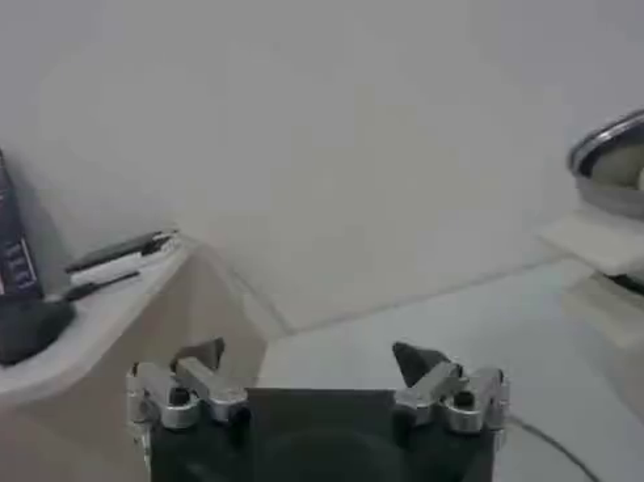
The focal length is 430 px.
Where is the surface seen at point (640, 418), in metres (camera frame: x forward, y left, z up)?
(0.379, -0.264, -0.148)

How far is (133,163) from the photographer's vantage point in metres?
0.65

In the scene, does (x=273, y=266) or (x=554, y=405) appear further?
(x=273, y=266)

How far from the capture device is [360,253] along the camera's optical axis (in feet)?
2.21

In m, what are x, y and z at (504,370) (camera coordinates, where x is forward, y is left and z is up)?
(0.487, -0.198, -0.141)

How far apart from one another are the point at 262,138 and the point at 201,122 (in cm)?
9.5

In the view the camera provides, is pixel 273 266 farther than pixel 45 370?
Yes

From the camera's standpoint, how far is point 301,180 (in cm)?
64.5

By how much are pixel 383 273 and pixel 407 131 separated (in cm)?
21.5

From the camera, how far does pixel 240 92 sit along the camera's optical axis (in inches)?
24.08

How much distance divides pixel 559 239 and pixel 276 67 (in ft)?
1.44

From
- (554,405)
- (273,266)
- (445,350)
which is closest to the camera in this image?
(554,405)

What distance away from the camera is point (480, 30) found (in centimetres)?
56.8

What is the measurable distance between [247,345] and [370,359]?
24.8 cm

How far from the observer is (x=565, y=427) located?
0.40m

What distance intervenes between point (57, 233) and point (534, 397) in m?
0.72

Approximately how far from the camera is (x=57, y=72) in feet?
2.03

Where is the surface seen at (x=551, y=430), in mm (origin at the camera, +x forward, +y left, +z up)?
(400, -204, -169)

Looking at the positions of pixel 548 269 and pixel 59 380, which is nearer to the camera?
pixel 59 380

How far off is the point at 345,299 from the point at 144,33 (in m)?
0.49

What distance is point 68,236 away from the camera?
69.8 centimetres

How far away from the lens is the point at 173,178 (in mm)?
657

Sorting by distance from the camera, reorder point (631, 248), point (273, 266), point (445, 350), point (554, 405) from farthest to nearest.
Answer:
point (273, 266) > point (445, 350) > point (554, 405) > point (631, 248)
